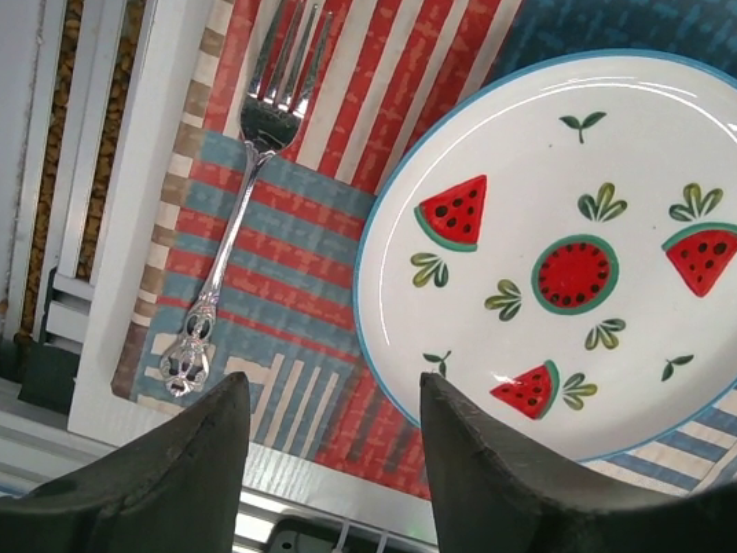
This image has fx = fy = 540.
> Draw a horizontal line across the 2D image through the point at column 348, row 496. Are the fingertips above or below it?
above
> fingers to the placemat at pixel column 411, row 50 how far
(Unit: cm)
15.5 cm
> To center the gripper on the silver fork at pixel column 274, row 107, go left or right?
left
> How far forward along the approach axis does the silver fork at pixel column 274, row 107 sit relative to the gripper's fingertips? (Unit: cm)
13.8 cm
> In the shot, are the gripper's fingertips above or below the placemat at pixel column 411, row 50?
below
